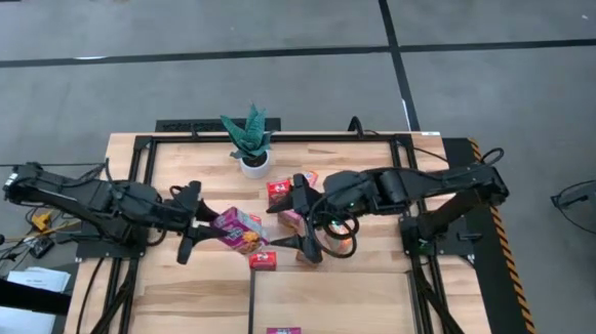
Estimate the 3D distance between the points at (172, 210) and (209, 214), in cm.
9.2
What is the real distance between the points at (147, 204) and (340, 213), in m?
0.353
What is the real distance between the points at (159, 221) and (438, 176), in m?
0.548
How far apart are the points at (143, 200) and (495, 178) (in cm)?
69.7
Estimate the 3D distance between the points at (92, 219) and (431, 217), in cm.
89.7
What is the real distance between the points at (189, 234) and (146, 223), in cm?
9.1
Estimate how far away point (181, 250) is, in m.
0.628
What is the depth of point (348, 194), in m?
0.532
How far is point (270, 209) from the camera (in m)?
0.697
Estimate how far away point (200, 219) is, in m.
0.740
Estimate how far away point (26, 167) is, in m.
0.675
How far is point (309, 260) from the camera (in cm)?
60.4
